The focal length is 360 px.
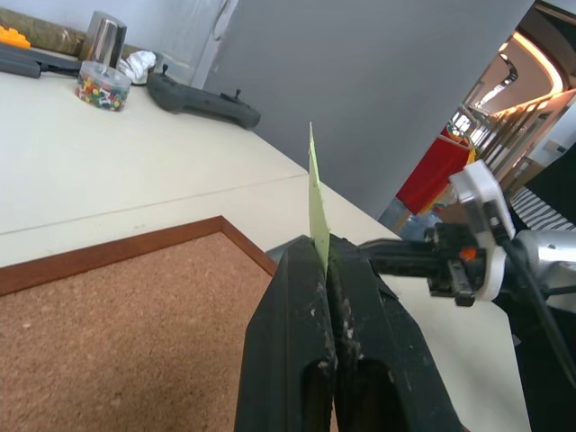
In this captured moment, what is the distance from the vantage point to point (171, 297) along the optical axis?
228 mm

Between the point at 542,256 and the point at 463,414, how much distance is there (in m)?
0.142

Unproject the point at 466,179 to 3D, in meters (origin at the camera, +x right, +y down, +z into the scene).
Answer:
(0.122, -0.027, 0.241)

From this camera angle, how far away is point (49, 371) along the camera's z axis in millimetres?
156

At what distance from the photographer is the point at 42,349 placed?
0.162 metres

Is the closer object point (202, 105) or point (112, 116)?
point (112, 116)

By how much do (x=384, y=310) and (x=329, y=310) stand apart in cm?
1.0

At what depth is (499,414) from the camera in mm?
313

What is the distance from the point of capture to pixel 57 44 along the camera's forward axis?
1.732ft

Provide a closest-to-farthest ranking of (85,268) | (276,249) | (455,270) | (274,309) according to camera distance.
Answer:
(274,309), (85,268), (455,270), (276,249)

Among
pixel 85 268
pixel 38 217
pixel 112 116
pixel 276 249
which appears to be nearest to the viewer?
pixel 85 268

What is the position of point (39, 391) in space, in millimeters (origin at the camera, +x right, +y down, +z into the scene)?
(-106, 74, 147)

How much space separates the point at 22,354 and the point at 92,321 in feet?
0.112

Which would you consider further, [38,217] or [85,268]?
[38,217]

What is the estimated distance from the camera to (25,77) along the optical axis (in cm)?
42.6

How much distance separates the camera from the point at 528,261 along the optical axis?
0.866 ft

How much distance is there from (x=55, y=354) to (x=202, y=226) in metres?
0.162

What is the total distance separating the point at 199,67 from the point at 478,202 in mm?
705

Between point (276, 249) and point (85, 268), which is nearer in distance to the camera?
point (85, 268)

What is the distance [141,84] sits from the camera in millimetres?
615

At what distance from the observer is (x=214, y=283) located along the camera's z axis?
26.0cm

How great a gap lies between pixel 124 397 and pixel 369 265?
14.8 centimetres

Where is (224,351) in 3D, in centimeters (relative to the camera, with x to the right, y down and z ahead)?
(-3.9, 8.0, 21.2)
